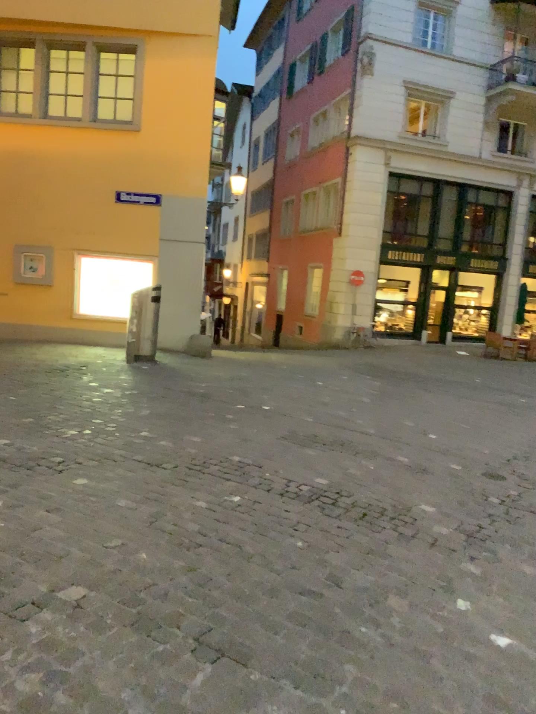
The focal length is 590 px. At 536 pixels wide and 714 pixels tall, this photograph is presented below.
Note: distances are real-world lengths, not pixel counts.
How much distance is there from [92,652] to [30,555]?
0.84 meters

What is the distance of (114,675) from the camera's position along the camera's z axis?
1.94 metres

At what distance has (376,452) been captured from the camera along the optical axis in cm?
488

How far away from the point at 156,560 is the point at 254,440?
2.25 meters

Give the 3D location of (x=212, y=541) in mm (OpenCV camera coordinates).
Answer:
(-275, 964, 2980)

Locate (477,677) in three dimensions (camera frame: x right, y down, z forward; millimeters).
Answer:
(745, 1165, 2102)

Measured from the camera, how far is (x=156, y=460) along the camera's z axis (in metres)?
4.25

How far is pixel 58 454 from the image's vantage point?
425 centimetres

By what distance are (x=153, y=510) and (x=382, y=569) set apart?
1289 mm

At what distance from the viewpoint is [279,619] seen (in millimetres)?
2346

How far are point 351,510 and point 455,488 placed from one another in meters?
0.99

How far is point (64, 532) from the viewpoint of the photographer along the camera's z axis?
9.75ft

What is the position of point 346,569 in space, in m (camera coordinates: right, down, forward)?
(0.37, 1.04, 2.81)

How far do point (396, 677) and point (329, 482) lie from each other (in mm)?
2000

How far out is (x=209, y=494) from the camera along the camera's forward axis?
3.65 m

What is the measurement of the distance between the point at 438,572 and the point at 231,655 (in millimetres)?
1211

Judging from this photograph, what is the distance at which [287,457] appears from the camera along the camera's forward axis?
454 cm

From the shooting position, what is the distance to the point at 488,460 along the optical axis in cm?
486
